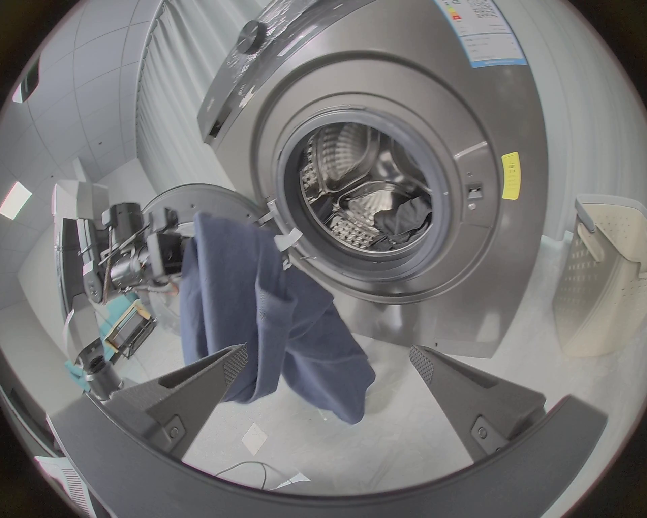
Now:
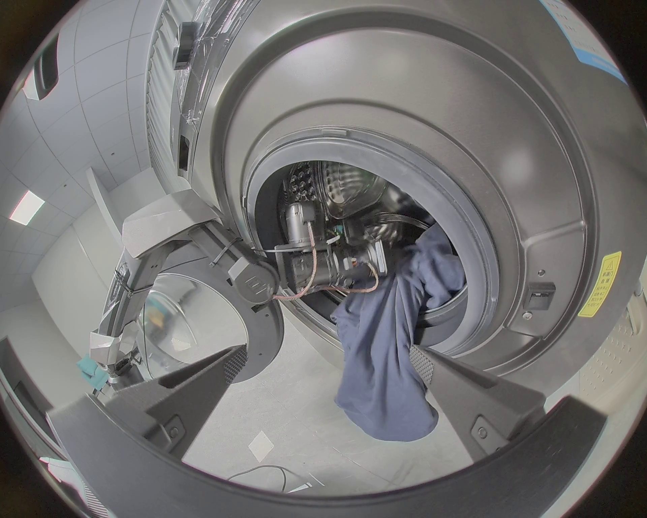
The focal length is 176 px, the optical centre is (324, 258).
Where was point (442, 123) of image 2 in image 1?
[404, 104]
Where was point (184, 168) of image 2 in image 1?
[212, 137]
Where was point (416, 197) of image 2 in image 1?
[394, 138]
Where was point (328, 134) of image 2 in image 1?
[349, 109]
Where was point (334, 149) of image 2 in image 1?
[352, 116]
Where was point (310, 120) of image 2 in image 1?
[340, 101]
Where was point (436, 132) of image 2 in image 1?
[401, 108]
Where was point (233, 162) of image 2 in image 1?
[273, 126]
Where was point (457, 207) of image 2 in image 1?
[414, 141]
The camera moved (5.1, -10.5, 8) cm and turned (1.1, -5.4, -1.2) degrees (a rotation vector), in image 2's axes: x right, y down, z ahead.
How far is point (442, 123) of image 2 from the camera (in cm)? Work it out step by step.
Match in image 1: (404, 104)
Lens distortion: too large to triangulate
Depth ≈ 6.1 cm
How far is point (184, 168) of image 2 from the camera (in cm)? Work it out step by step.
Match in image 1: (212, 137)
Lens distortion: too large to triangulate
Depth ≈ 26.7 cm
